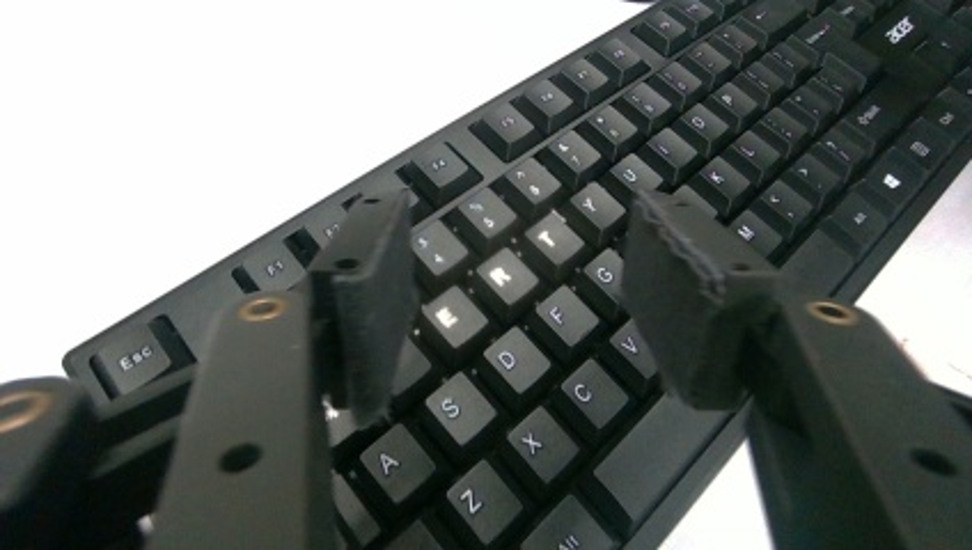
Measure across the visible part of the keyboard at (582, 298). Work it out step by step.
Physical size ≈ 13.0 cm
Endpoints: (471, 113), (697, 491)
Size in the image = √((697 - 471)² + (491 - 113)²) = 440 px
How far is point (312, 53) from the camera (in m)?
0.20
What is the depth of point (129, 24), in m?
0.20
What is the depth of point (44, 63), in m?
0.18
